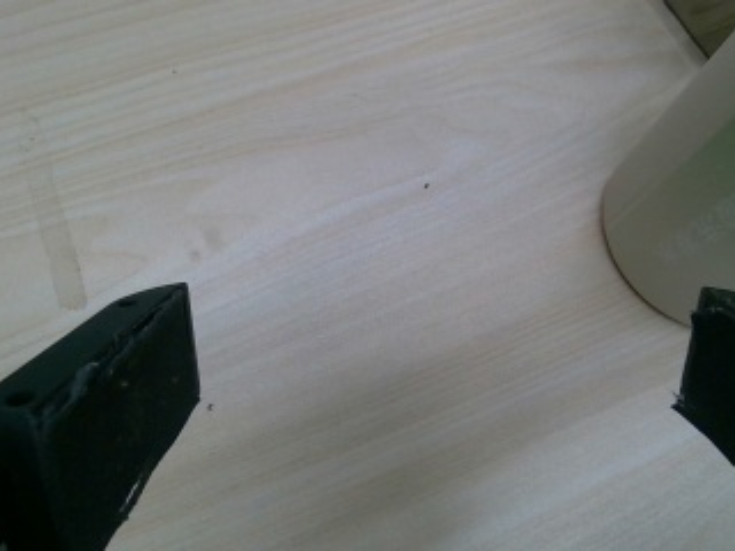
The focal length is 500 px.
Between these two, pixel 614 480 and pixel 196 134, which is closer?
pixel 614 480

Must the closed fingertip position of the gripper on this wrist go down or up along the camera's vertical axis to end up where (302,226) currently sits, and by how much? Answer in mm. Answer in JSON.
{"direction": "up", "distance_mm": 26}

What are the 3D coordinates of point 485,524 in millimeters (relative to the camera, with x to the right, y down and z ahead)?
(37, 78, 153)

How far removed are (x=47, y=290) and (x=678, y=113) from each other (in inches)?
8.45

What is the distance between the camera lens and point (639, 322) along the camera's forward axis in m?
0.171

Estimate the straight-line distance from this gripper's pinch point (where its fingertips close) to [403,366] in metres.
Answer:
0.061

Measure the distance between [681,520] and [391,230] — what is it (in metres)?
0.134

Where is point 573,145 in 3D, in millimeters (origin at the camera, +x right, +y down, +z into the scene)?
(82, -52, 194)

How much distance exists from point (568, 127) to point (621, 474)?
0.429ft

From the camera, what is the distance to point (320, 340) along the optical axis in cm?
17.3

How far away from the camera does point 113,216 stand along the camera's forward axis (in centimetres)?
19.0

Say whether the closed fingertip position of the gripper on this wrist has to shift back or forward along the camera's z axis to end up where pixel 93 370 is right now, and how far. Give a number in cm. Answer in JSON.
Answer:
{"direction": "back", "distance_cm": 4.5}

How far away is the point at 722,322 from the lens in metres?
0.077

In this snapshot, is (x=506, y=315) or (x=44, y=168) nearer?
(x=506, y=315)

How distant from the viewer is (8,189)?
0.638ft

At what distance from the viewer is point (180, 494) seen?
6.25 inches

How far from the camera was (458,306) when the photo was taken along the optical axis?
175mm

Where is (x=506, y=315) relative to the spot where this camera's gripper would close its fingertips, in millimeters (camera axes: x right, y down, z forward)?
(33, 7, 61)

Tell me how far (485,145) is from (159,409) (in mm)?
157

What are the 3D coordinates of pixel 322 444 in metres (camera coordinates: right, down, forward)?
(-0.014, 0.055, 0.162)

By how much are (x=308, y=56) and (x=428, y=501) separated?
7.04 inches

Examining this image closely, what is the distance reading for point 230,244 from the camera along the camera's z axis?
0.185 meters

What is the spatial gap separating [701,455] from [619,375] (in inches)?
1.40

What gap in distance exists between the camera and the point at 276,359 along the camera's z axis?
6.76 inches

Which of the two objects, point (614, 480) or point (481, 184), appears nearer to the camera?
point (614, 480)
